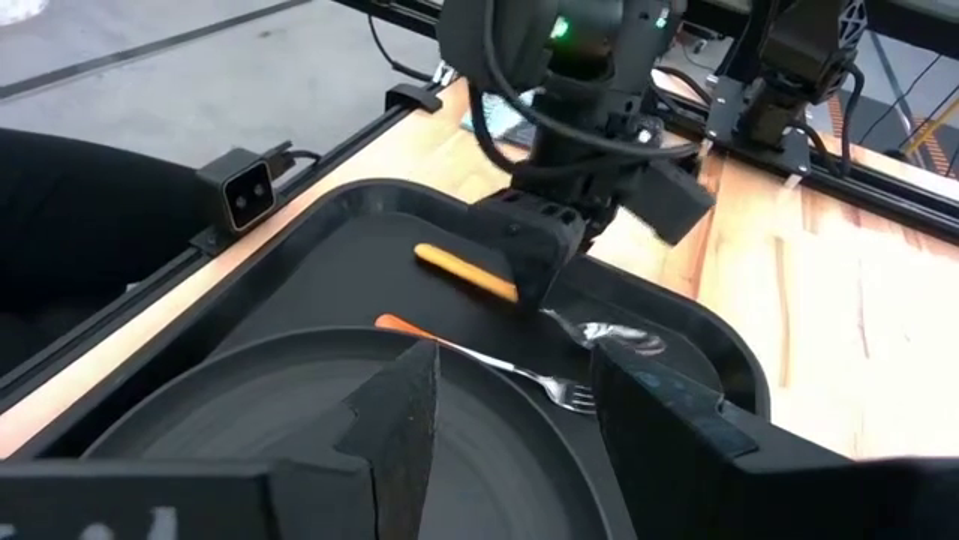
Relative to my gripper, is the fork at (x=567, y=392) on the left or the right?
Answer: right
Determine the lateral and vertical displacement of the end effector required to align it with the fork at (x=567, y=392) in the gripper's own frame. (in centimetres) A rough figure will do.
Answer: right by 5, down by 13
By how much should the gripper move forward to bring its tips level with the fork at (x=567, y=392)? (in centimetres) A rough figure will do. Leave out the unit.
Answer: 18
